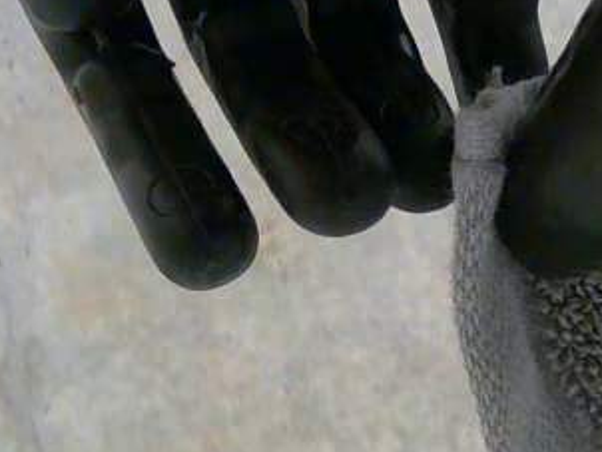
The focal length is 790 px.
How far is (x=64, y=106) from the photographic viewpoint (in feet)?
2.215

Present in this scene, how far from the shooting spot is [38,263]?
64.6 cm

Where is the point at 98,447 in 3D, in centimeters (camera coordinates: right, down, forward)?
(-15.1, 16.9, 61.6)

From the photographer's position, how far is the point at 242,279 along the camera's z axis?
0.652m

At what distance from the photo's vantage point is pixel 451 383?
0.644 meters

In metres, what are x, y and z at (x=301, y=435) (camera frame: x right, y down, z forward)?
(0.002, 0.168, 0.626)

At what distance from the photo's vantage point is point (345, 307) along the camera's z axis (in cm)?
65.1

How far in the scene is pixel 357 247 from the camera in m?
0.663

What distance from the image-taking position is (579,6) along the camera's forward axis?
731 millimetres

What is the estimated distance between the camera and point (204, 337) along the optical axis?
2.098ft

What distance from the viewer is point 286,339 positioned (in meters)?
0.643

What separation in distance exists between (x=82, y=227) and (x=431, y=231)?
0.928 feet

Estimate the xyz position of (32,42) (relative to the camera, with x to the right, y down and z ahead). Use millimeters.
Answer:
(-212, -147, 685)

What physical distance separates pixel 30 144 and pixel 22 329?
147 mm
